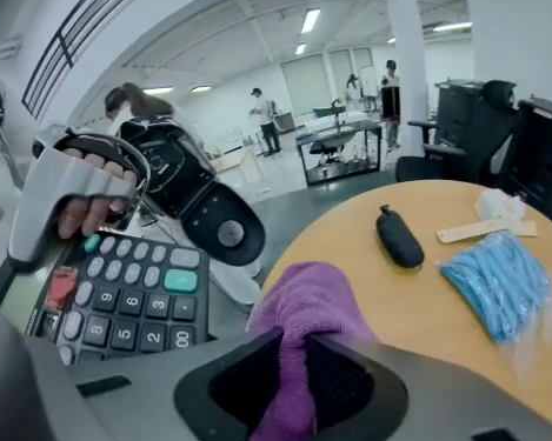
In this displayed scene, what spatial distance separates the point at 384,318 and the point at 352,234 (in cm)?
23.2

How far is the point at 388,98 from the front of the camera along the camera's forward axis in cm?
207.8

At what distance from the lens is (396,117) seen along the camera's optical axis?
7.140 feet

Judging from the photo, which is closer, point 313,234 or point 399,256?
point 399,256

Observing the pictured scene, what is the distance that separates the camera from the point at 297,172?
9.972 ft

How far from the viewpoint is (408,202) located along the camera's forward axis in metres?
0.45

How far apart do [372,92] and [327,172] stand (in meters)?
3.84

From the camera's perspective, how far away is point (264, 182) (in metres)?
3.20

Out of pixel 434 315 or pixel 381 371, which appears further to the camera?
pixel 434 315

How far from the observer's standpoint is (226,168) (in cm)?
256.9

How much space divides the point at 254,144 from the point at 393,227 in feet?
17.88

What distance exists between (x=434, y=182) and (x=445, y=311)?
1.541 feet

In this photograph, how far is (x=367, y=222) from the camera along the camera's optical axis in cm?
45.3

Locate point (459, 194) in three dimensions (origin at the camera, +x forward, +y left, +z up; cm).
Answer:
(39.7, -57.6, 10.3)

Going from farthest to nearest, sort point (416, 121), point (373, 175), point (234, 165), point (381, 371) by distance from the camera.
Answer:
1. point (234, 165)
2. point (373, 175)
3. point (416, 121)
4. point (381, 371)

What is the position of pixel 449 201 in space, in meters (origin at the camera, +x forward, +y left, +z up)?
(0.394, -0.516, 0.074)

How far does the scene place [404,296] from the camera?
27.0cm

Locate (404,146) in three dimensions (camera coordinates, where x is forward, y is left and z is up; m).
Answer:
(1.788, -1.525, 0.954)

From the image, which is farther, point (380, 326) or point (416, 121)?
point (416, 121)

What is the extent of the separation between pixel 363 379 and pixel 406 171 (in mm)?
1407

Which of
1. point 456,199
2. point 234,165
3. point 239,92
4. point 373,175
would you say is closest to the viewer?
point 456,199

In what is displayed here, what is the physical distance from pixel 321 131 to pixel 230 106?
4.36 meters

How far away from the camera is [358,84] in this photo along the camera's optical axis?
12.690ft
